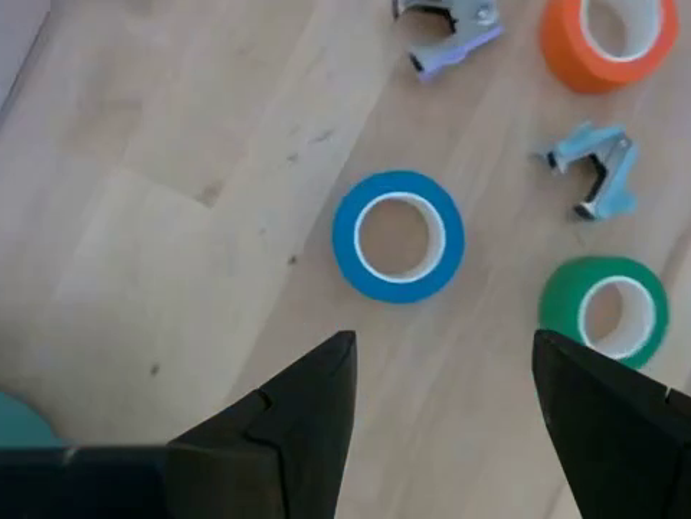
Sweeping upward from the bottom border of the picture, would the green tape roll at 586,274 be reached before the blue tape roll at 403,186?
Yes

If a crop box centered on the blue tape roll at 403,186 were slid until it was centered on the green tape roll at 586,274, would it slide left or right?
Right

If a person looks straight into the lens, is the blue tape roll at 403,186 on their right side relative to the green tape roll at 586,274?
Yes

